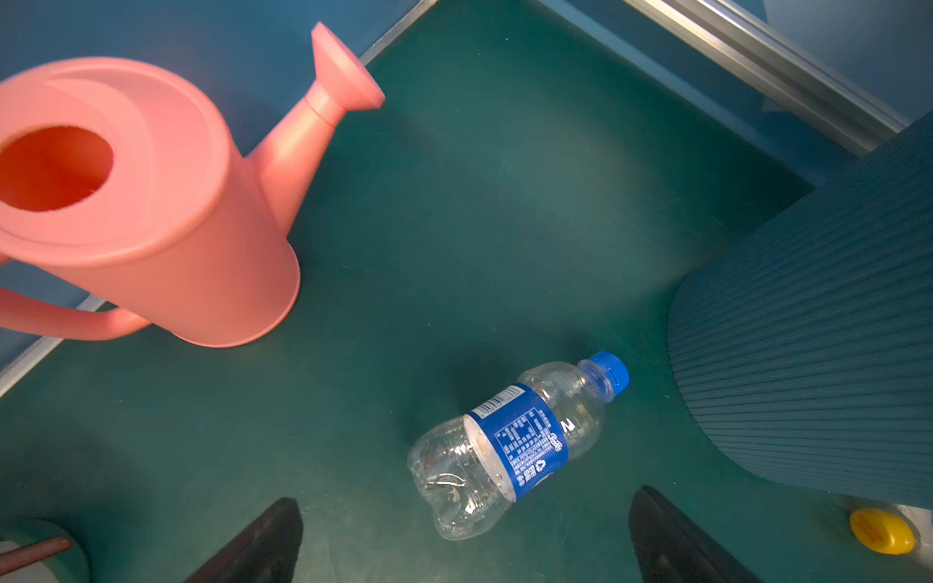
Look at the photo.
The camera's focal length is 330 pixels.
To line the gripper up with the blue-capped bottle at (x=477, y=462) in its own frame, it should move 1.1 cm to the right and 5.9 cm down.
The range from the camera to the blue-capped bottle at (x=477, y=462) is 18.3 cm.
